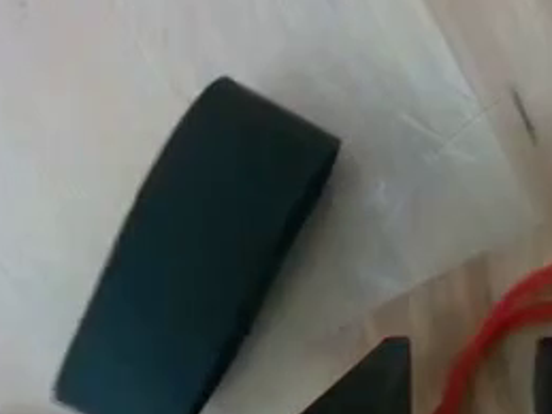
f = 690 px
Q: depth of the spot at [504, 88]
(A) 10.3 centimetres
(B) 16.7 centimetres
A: (A)
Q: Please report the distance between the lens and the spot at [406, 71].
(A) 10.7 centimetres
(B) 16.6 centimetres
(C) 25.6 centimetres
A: (A)
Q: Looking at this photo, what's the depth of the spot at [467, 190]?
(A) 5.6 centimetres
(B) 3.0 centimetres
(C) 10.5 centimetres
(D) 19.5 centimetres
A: (C)
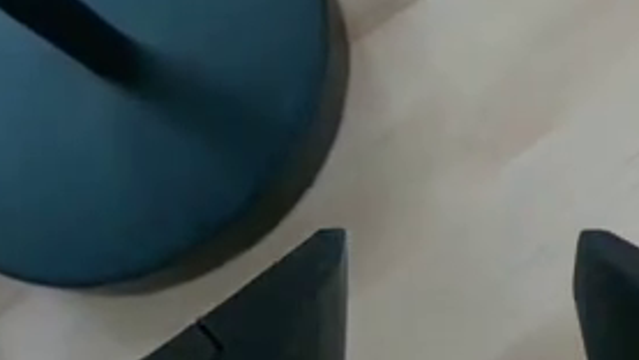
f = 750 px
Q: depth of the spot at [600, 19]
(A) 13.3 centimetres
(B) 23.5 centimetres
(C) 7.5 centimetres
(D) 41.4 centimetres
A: (B)
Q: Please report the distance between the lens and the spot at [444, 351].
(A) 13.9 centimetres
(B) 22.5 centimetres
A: (B)
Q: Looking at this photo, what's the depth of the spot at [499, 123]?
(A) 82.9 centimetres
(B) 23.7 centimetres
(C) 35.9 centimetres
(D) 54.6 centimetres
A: (B)
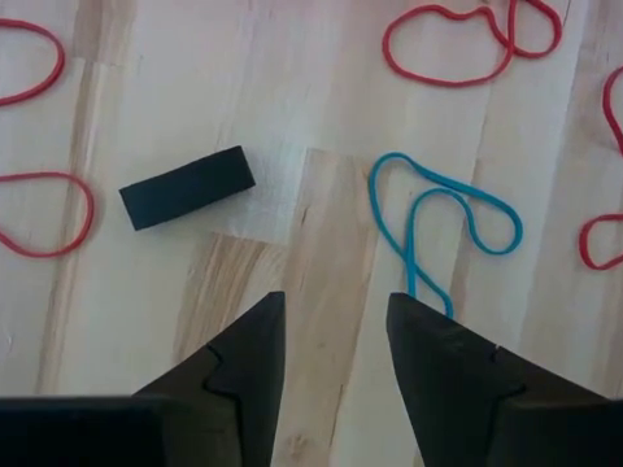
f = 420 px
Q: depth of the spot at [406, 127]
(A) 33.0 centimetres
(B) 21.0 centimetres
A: (B)
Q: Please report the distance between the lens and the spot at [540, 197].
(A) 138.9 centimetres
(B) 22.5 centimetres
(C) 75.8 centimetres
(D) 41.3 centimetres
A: (B)
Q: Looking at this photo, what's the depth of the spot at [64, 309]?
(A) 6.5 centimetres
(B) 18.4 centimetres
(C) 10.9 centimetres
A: (B)
